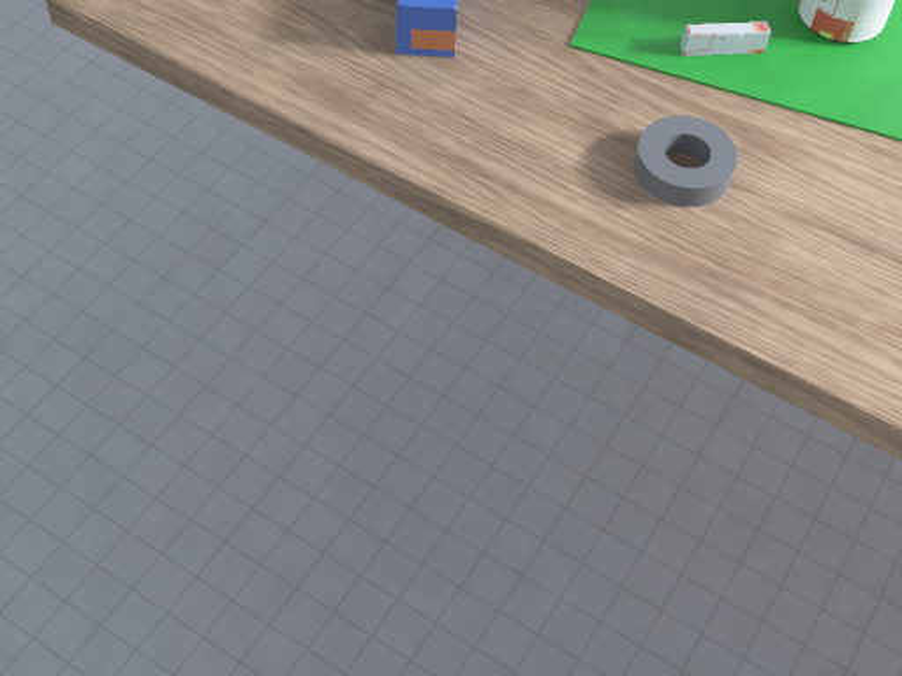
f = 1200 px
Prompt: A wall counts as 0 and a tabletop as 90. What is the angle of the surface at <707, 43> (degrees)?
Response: 2

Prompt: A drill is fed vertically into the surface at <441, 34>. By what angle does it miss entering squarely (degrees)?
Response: 90

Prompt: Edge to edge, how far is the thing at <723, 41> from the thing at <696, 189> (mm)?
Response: 79

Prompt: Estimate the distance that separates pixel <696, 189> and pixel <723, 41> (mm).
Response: 153

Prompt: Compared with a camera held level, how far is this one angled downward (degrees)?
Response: 55

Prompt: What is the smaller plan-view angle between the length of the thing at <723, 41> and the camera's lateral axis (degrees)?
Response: 6

